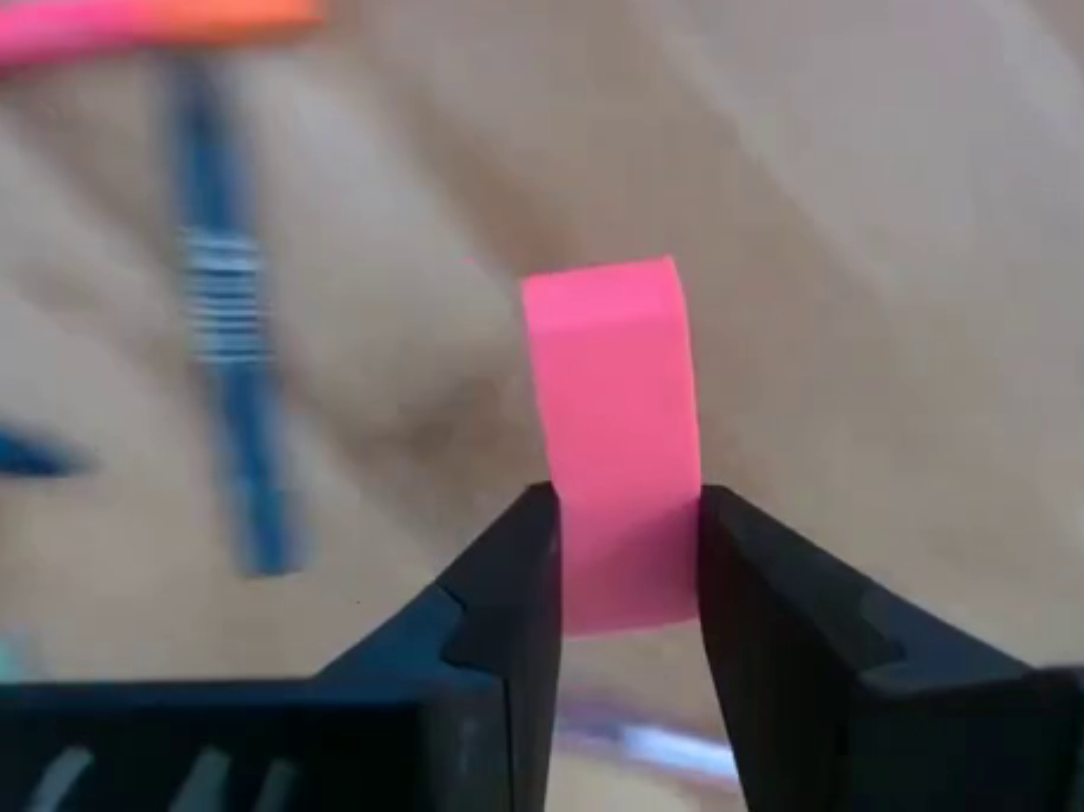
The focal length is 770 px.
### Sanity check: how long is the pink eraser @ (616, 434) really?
about 49 millimetres

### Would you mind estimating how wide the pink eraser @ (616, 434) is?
about 19 millimetres

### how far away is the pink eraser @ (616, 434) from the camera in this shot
about 97 millimetres

